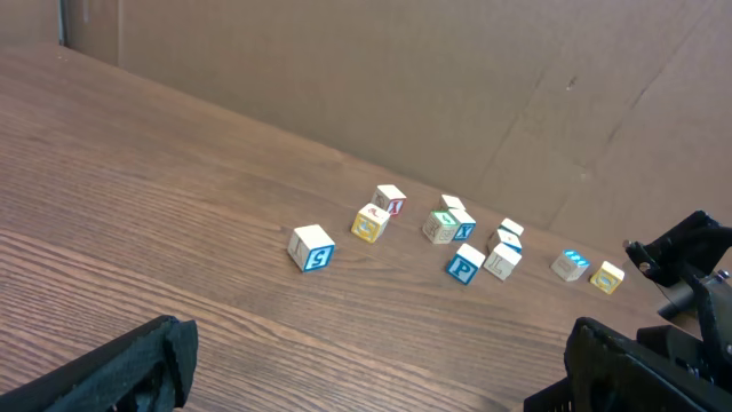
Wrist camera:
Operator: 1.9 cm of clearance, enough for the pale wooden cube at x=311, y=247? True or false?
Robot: false
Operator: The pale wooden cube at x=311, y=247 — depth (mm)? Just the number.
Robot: 340
